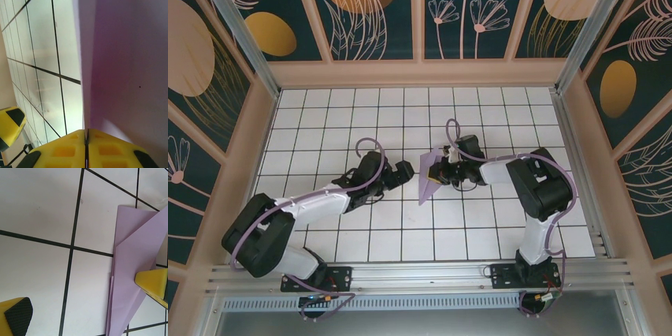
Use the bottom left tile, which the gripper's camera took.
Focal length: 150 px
Horizontally speaking, is the plane @ x=130, y=272 right of the tool tip?
Yep
How far in front of the tool tip does the plane @ x=130, y=272 sit along the approach axis, ignoring sideways offset in m? Round it.
0.10 metres
